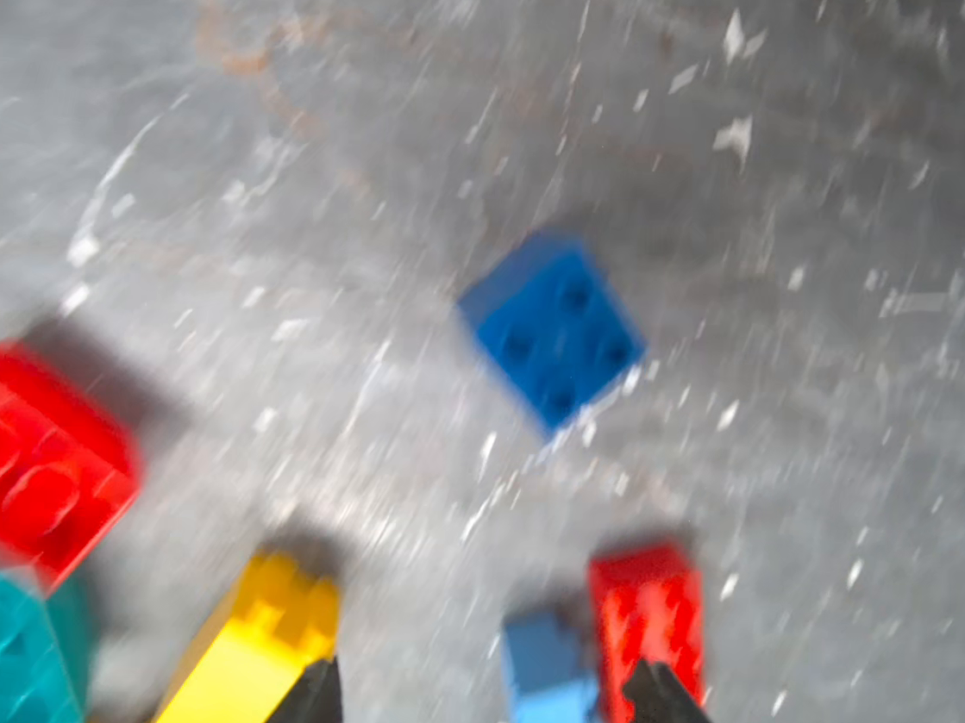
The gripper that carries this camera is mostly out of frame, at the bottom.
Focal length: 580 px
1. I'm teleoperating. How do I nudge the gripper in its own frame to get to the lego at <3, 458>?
left 11.9 cm, up 0.6 cm, forward 5.1 cm
